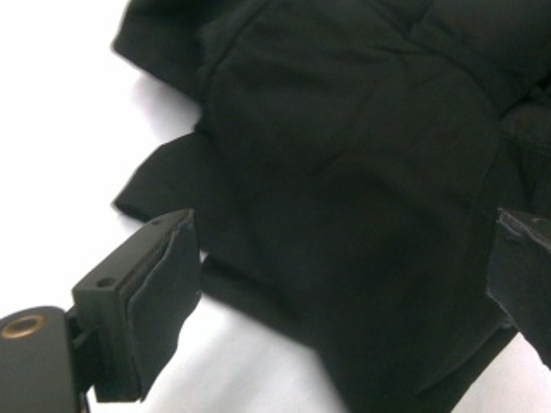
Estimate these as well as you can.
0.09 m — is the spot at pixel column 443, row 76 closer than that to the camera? No.
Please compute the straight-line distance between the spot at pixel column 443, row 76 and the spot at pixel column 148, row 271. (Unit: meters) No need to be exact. 0.18 m.
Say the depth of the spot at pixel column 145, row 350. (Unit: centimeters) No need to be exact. 7 cm.
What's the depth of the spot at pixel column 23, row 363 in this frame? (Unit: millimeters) 55 mm.
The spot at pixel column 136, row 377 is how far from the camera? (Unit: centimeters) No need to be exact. 7 cm.
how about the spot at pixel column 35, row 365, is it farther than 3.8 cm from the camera Yes.
